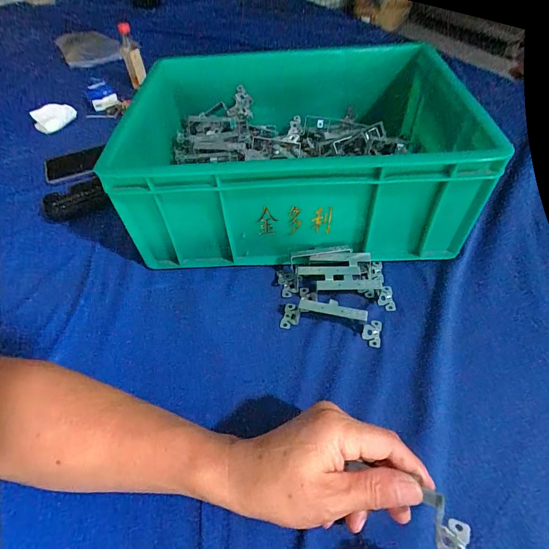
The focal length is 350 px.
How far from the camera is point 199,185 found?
348 mm

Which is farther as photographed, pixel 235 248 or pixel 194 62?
pixel 194 62

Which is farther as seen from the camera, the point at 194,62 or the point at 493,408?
the point at 194,62

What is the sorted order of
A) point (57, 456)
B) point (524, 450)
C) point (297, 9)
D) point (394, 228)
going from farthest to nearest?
1. point (297, 9)
2. point (394, 228)
3. point (524, 450)
4. point (57, 456)

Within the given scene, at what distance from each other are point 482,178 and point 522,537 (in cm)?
29.9

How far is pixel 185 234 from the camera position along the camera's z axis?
412 mm

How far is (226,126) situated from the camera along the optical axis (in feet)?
1.721

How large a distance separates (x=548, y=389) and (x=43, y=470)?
428 mm

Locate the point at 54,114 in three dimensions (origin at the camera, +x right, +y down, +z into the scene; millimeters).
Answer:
(-408, -298, 657)

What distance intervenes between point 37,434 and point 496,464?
0.361m

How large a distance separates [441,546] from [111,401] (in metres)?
0.250

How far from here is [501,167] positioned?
1.092 ft

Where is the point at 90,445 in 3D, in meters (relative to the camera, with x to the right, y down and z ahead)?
(-0.138, 0.128, 0.265)

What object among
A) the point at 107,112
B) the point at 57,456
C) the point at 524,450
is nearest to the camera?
the point at 57,456

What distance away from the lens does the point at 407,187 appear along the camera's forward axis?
1.169 feet

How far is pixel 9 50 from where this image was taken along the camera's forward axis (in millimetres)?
1021

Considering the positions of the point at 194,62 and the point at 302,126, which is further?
the point at 302,126

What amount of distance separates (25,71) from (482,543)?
1.389m

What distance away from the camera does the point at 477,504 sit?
27.1 cm

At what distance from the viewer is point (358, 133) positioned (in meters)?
0.511

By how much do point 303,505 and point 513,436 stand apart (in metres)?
0.200

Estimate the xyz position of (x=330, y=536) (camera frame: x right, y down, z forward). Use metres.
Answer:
(0.042, 0.197, 0.265)

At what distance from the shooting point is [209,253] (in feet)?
1.439
